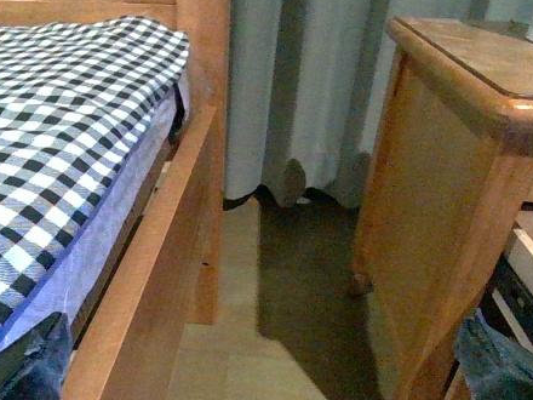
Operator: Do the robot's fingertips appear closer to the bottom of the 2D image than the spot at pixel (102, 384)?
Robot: no
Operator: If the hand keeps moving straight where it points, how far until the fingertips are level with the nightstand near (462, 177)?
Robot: 14 in
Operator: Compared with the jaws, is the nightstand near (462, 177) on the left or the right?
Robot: right
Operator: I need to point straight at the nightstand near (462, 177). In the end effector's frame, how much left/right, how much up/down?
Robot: right by 9 in; down by 5 in
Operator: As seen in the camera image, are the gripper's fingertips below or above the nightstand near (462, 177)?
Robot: below
